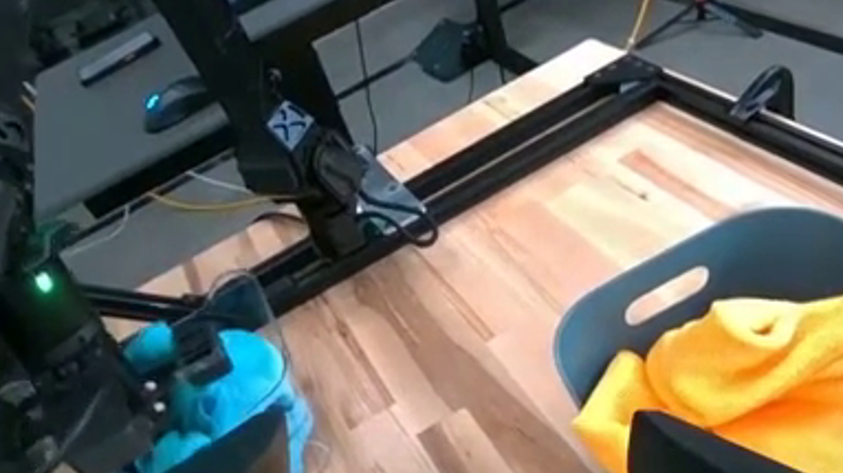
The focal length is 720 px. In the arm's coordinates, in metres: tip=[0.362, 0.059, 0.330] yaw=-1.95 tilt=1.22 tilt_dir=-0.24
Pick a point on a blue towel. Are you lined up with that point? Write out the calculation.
Blue towel: at (214, 408)
Spot straight below the gripper: below the image
Offset right in the image: about -0.239 m
Offset up in the image: about 0.262 m
Image right, in the arm's axes = (cos(yaw), sin(yaw)) = (cos(-1.95), sin(-1.95)) = (-0.370, -0.929)
Image up, in the arm's axes = (-sin(yaw), cos(yaw)) = (0.929, -0.370)
Move = offset right * image right + offset up * image up = -0.239 * (-0.370, -0.929) + 0.262 * (0.929, -0.370) = (0.332, 0.125) m
New position = tip + move = (0.362, 0.059) + (0.332, 0.125) = (0.694, 0.184) m
Length of the move = sqrt(0.332^2 + 0.125^2) = 0.355 m
Lined up (within 0.02 m)? 0.355 >= 0.02, so no
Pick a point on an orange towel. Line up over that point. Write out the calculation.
Orange towel: at (839, 383)
Spot straight below the gripper: below the image
Offset right in the image: about 0.129 m
Offset up in the image: about 0.162 m
Image right, in the arm's axes = (cos(yaw), sin(yaw)) = (cos(-1.95), sin(-1.95)) = (-0.370, -0.929)
Image up, in the arm's axes = (-sin(yaw), cos(yaw)) = (0.929, -0.370)
Move = offset right * image right + offset up * image up = 0.129 * (-0.370, -0.929) + 0.162 * (0.929, -0.370) = (0.103, -0.180) m
New position = tip + move = (0.362, 0.059) + (0.103, -0.180) = (0.465, -0.121) m
Length of the move = sqrt(0.103^2 + (-0.180)^2) = 0.207 m
Lined up already (within 0.02 m)? 0.207 >= 0.02, so no
